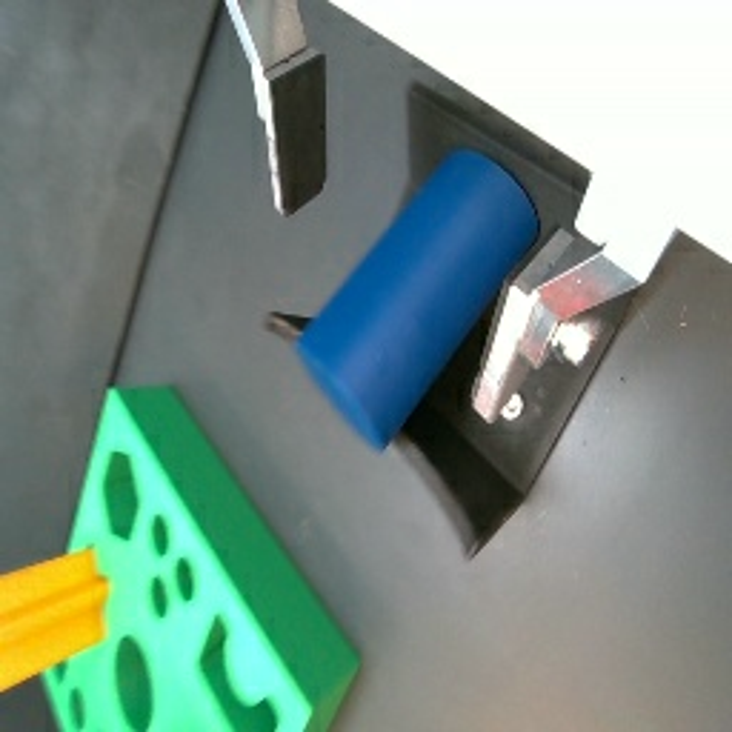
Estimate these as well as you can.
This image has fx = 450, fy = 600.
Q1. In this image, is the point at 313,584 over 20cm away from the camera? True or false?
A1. true

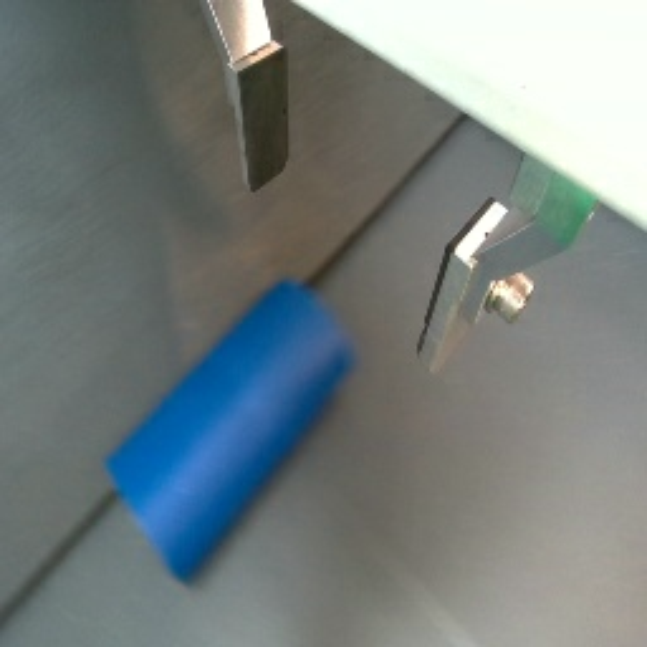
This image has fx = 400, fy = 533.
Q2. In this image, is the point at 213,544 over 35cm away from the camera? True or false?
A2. false

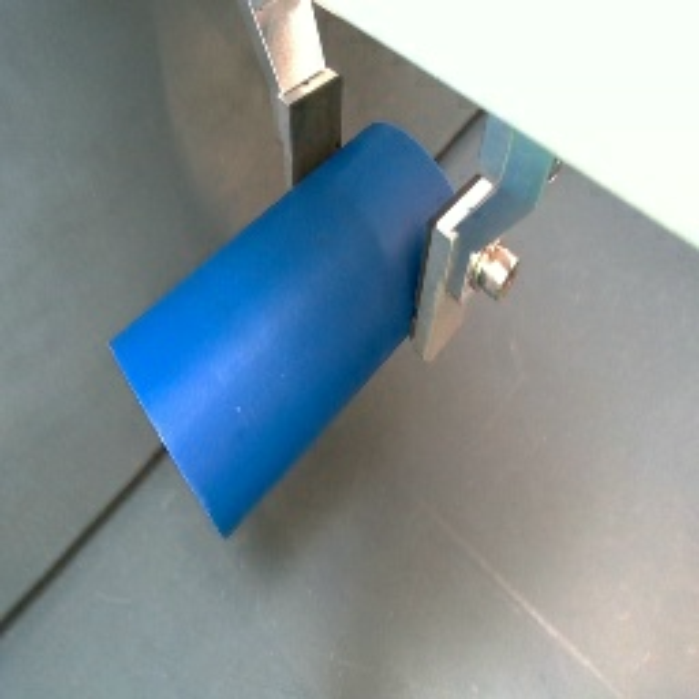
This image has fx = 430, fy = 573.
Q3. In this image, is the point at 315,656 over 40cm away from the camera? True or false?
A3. false

